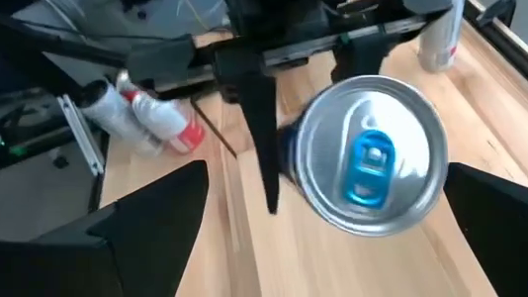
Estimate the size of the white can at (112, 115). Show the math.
True span ≈ 15.6 cm
Edge pixels: (85, 87), (152, 155)
Apparent span = √((152 - 85)² + (155 - 87)²) = 95 px
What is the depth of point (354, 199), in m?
0.113
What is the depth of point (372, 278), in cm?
34.6
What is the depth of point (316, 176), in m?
0.113
